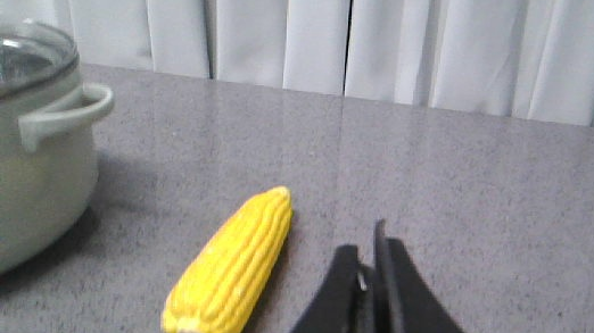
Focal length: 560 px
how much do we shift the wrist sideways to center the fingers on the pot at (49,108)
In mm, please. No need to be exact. Left by 211 millimeters
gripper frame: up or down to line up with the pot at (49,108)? Down
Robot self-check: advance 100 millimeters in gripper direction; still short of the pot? Yep
